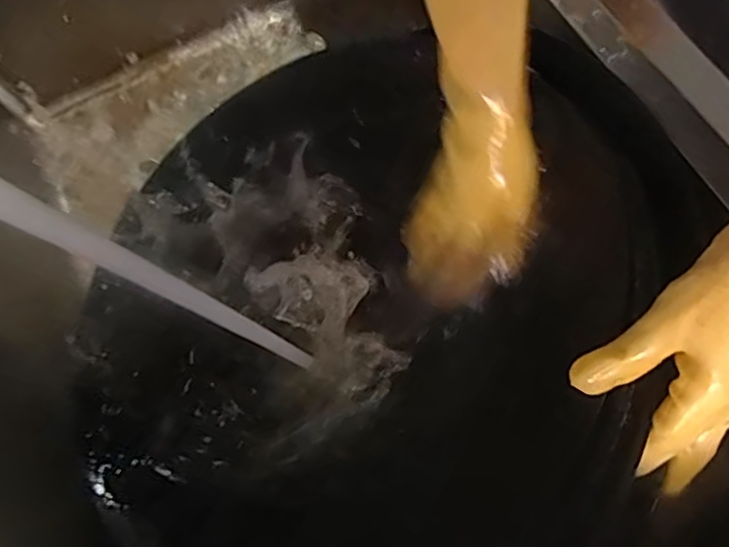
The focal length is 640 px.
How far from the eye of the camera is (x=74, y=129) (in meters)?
0.867

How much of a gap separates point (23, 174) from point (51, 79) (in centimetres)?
14.4

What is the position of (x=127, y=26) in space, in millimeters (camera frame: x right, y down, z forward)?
(-277, -300, 834)

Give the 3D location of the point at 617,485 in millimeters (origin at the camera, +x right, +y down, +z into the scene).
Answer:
(148, 124, 358)

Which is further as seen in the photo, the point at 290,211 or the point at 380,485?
the point at 290,211

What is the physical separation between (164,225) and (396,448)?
1.013 feet

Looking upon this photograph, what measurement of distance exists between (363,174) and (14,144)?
19.63 inches

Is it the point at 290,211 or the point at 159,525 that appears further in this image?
the point at 290,211

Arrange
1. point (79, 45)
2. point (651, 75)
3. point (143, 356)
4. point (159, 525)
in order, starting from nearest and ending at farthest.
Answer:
1. point (651, 75)
2. point (159, 525)
3. point (143, 356)
4. point (79, 45)

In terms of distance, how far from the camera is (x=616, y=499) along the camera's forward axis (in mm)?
355

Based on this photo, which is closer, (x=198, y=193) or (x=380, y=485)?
(x=380, y=485)

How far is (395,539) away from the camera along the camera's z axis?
47.7 cm

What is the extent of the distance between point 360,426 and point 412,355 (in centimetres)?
7.4

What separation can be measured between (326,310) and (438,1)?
29.4cm

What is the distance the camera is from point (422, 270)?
596 millimetres

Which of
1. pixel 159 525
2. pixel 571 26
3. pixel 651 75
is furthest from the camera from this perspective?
pixel 159 525

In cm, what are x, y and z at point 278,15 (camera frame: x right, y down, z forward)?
(-10.9, -34.9, 89.0)

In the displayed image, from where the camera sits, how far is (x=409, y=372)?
56.8 centimetres

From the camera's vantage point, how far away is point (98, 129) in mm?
735

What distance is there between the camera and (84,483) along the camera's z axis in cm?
56.2

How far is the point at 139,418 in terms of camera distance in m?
0.592

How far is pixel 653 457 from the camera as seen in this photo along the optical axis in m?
0.371

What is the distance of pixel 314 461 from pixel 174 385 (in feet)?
0.475
